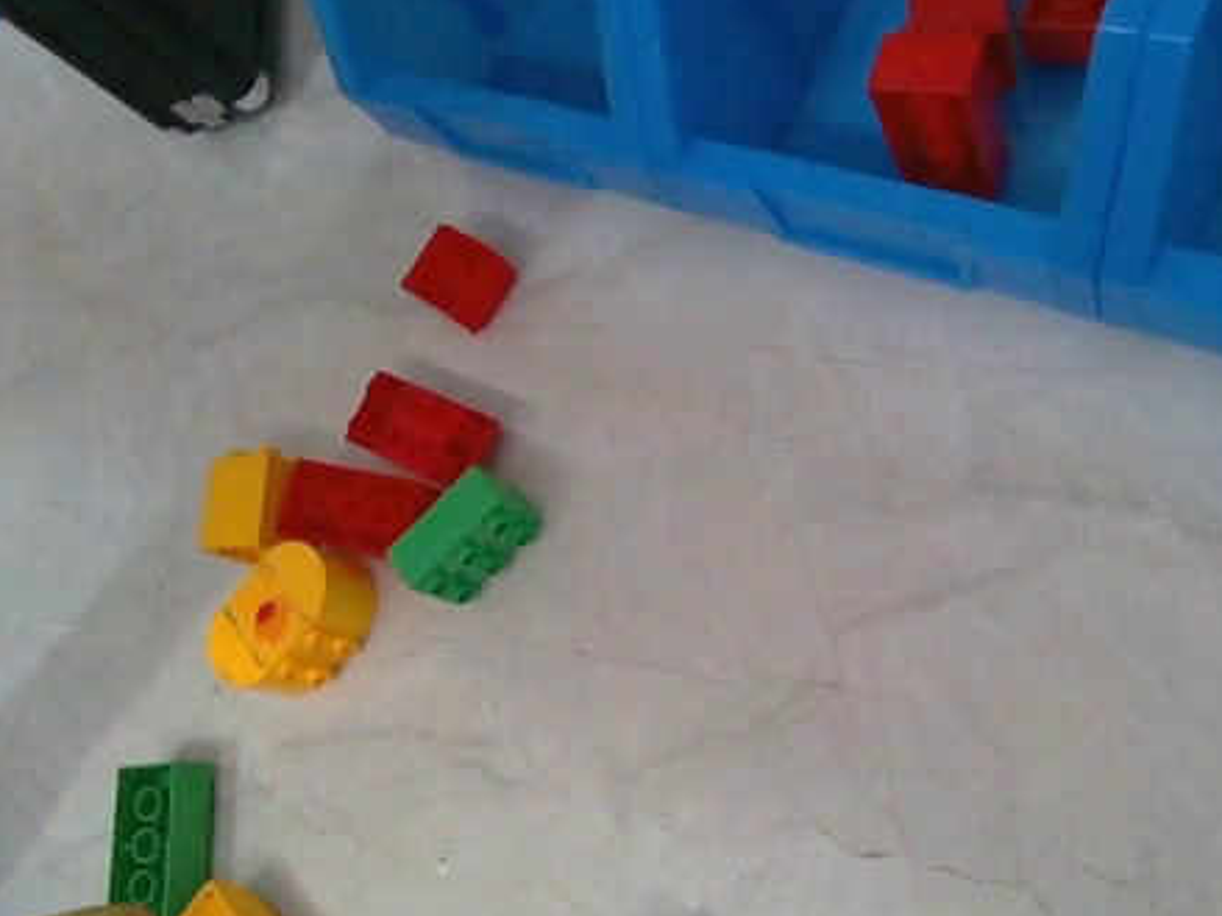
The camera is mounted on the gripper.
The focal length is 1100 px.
**Does the red rectangular studded plastic brick at (x=416, y=427) need to be pushed right or left to be horizontally centred in the photo?**
Right

**Is the red rectangular studded plastic brick at (x=416, y=427) narrower than a width of 1 centimeter? True or false?**
False

**With the gripper fingers opening to 7 centimeters, is the green brick at (x=466, y=538) narrow enough to fit between them? True or false?**
True

